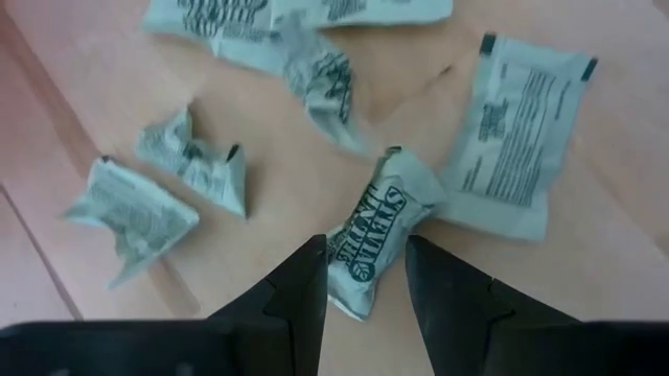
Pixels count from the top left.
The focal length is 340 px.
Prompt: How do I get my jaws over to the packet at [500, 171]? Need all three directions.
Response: right 0.039m; up 0.026m; forward 0.002m

